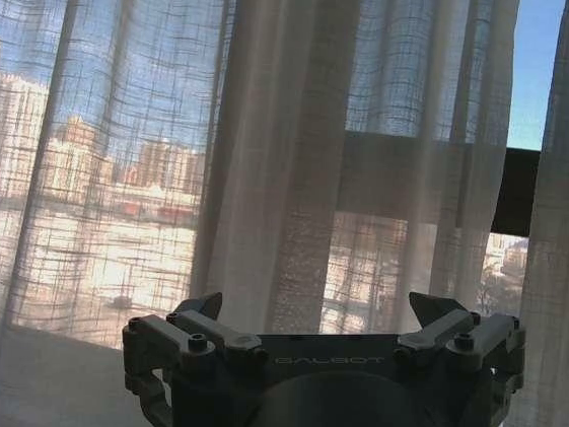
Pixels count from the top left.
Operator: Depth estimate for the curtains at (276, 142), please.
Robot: From where the picture was taken, the curtains at (276, 142) is about 2.80 metres away.
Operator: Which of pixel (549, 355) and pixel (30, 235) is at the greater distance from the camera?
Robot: Of pixel (549, 355) and pixel (30, 235), the more remote from the camera is pixel (30, 235).
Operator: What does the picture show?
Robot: A dark robot gripper faces sheer curtains over a window, with city buildings and blue sky visible outside.
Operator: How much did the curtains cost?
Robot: I can't tell the price of the curtains from the photo.
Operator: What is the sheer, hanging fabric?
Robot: It is a set of sheer curtains hanging in front of a window.
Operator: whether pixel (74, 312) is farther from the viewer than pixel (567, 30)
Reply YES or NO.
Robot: YES
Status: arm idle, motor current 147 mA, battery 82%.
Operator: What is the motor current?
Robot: The motor current is 147 mA.
